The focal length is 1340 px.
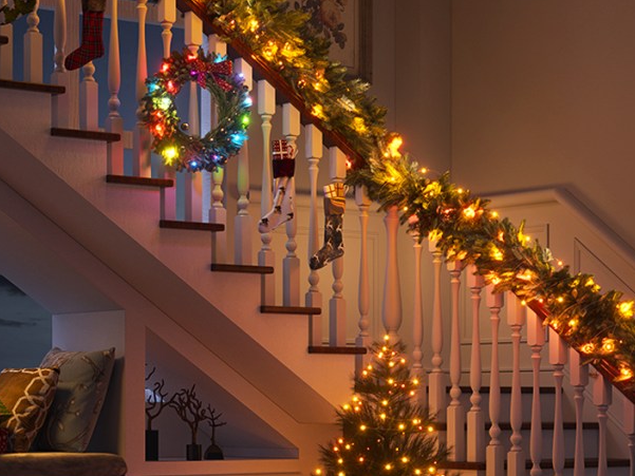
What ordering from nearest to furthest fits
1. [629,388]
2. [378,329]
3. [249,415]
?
[629,388] < [249,415] < [378,329]

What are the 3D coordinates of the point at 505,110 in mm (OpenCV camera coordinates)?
(987, -671, 7021)

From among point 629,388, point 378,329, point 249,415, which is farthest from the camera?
point 378,329

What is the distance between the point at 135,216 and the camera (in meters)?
4.79

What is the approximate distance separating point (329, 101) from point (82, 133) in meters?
0.94

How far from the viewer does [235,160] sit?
6438mm

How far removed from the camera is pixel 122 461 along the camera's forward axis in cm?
520

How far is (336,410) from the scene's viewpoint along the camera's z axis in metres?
5.08

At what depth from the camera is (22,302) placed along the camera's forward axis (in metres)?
6.22

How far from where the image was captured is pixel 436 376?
5.05 m

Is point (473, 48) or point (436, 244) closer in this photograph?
point (436, 244)

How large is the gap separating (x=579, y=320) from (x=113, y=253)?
5.70 feet

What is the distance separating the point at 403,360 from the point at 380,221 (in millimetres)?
2278

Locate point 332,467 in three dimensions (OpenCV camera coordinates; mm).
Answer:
(52, 811, 4741)

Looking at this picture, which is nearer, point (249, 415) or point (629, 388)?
point (629, 388)

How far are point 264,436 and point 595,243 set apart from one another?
1.84 meters

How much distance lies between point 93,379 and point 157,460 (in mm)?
460

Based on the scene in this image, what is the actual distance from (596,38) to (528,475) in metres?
2.36

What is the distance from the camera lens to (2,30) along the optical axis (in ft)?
15.6

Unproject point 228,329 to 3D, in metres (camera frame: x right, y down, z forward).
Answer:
(-0.34, 0.35, 5.11)

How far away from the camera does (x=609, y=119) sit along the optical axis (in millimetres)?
6480

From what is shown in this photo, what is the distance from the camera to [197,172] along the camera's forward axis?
4863 millimetres

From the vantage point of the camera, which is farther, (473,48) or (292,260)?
(473,48)
